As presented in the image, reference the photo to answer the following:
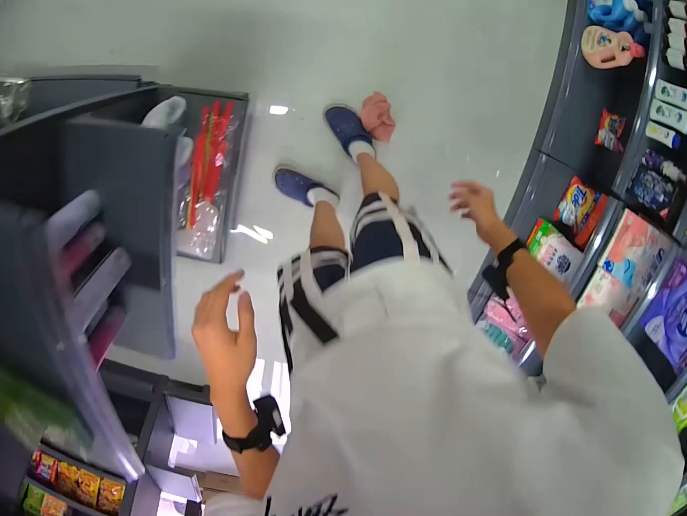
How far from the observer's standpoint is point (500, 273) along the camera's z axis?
54.8 centimetres

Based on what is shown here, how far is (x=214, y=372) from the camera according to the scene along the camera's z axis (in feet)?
1.240

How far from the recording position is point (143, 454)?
1497 millimetres

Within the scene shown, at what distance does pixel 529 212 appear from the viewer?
1.383m

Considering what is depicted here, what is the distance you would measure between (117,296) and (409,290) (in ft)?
2.426

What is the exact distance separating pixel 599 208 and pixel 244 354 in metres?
1.501

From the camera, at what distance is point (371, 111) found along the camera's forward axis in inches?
47.52

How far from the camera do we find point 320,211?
1.220 metres

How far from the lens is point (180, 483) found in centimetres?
144.0

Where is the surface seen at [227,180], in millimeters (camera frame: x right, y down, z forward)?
(-428, -290, 1144)

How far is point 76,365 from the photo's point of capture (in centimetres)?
31.3

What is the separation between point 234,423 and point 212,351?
0.345 feet

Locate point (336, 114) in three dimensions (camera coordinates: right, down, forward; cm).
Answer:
(-2.0, -56.7, 121.6)

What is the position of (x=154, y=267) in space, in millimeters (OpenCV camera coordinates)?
(-430, 24, 664)

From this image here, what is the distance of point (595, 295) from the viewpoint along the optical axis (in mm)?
995

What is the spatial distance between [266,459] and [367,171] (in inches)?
36.19
